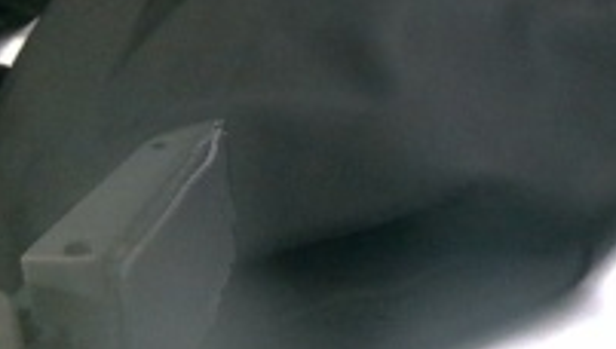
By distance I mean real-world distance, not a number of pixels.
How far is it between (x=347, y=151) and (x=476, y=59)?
0.042 metres

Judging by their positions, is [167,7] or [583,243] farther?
[167,7]

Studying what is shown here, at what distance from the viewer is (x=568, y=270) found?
136mm

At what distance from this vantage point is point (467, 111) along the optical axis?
158mm

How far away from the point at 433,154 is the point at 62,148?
9.4 cm

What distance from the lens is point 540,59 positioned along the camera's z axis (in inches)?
6.36

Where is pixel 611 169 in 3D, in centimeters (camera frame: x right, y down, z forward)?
(6.7, -0.1, 13.9)

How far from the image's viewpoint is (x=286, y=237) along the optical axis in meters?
0.150

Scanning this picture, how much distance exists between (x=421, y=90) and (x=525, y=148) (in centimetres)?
3.0

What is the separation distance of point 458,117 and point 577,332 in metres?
0.056

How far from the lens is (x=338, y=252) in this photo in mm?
147

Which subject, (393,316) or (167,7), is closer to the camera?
(393,316)

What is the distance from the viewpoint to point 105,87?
18.7 centimetres

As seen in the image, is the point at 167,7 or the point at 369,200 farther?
the point at 167,7

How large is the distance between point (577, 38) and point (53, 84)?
14.0 centimetres

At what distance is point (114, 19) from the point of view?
7.83 inches

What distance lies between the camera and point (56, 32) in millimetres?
199

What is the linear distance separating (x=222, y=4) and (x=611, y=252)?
127mm

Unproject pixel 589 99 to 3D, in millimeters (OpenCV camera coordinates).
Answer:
(69, -18, 153)

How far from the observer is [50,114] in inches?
7.33

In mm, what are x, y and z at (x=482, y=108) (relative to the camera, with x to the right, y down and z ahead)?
(43, -16, 158)
